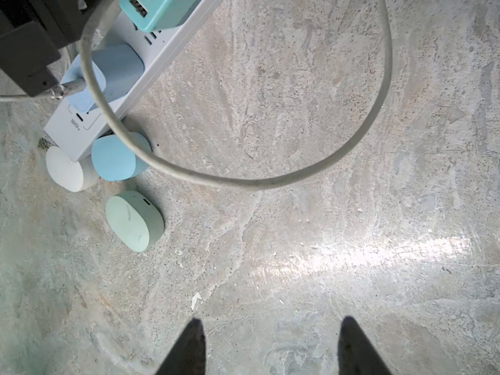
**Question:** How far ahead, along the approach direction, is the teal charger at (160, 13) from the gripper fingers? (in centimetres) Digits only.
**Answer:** 17.2

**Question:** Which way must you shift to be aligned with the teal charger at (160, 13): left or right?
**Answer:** left

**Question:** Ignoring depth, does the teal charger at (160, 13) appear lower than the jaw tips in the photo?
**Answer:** no

